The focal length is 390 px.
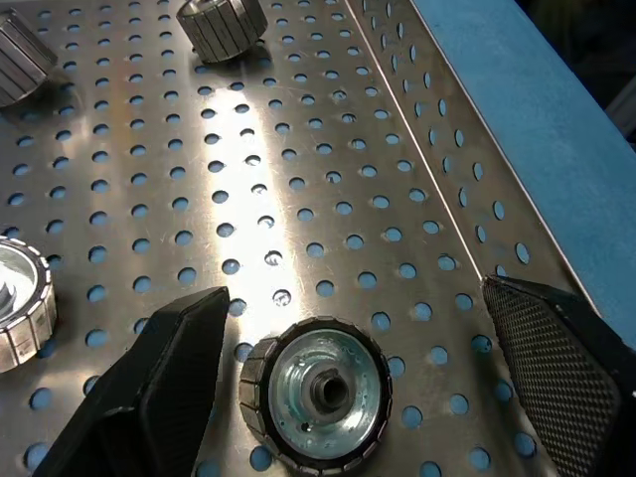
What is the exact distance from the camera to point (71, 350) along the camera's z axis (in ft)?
0.358

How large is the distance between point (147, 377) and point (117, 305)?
2.42 inches

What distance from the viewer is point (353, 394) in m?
0.090

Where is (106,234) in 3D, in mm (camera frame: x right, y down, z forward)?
(-69, -3, 127)

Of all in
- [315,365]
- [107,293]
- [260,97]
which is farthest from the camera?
[260,97]

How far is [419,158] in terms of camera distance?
5.87 inches

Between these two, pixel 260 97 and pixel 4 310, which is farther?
pixel 260 97

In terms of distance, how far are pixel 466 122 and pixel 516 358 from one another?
0.075 metres

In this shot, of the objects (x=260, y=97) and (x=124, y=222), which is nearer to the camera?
(x=124, y=222)

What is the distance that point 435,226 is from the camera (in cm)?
13.4

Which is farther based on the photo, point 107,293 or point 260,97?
point 260,97

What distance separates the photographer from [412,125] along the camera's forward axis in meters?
0.155

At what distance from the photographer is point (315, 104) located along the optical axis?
0.160m

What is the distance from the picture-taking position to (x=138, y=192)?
0.444ft

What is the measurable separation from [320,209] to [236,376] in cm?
6.0

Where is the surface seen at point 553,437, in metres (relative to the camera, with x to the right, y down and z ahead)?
(0.046, 0.038, 0.075)

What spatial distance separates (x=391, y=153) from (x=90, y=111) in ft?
0.395

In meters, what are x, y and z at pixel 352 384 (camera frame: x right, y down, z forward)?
(0.008, 0.033, 0.091)

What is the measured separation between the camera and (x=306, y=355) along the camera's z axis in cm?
9.2

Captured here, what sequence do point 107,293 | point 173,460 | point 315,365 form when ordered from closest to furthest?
point 173,460
point 315,365
point 107,293

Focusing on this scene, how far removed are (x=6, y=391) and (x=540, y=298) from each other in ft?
0.438

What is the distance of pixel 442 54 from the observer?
0.440ft

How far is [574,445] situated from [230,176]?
0.121 meters
